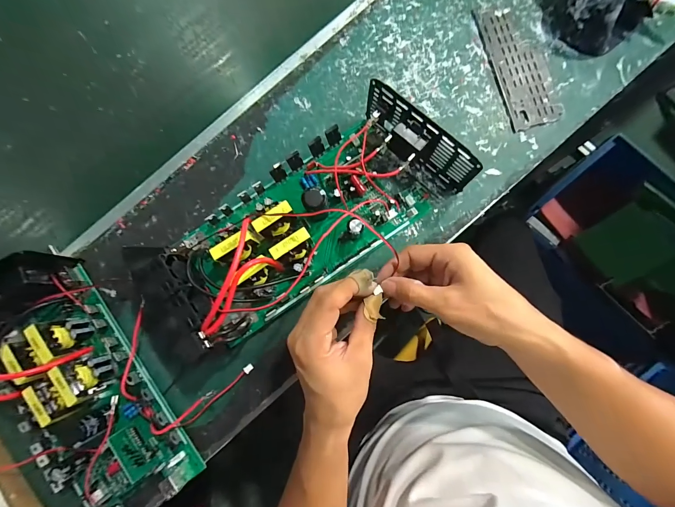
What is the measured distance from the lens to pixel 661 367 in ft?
2.23

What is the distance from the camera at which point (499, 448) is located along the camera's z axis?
1.044ft

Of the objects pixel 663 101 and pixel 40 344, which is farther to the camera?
pixel 663 101

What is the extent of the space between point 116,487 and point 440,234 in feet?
1.41

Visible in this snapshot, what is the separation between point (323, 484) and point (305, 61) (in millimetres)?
444

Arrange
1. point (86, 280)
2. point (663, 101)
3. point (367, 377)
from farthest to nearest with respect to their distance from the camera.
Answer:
point (663, 101)
point (86, 280)
point (367, 377)

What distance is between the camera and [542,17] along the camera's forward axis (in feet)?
1.15

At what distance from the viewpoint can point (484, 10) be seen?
0.35 m

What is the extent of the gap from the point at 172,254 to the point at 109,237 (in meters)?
0.11

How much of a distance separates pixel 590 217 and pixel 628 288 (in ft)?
0.70

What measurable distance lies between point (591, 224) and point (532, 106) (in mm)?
694

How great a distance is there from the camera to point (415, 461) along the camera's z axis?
1.058 feet

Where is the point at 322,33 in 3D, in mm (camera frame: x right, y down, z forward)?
(-18, -266, 372)

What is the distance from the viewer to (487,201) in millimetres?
331

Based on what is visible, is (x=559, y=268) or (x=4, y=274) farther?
(x=559, y=268)

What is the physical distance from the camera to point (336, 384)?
0.810 feet

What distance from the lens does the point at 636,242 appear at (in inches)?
31.51

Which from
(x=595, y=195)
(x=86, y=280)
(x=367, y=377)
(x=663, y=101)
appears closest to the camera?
(x=367, y=377)

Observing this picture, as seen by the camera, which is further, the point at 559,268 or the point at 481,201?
the point at 559,268

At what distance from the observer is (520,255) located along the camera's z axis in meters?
0.54

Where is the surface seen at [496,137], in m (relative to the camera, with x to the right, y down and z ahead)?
(0.175, -0.127, 0.337)

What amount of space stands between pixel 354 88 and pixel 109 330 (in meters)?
0.38

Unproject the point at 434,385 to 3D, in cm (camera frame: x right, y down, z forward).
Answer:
(14.3, 19.5, 45.4)
